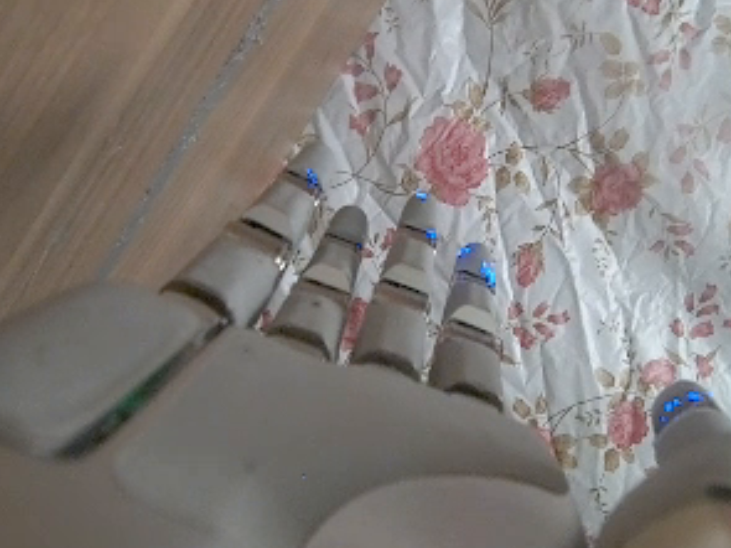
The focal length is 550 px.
Which of the two, point 583,455 or point 296,100, is further from the camera?
=> point 583,455
Find the depth of point 643,23. Measure in cm.
=> about 51.6cm
Q: distance between point 531,204 and point 296,100 in cm?
=> about 26.1cm
How long would a straight line from point 643,23 to point 385,28 be in cm?
=> about 26.1cm
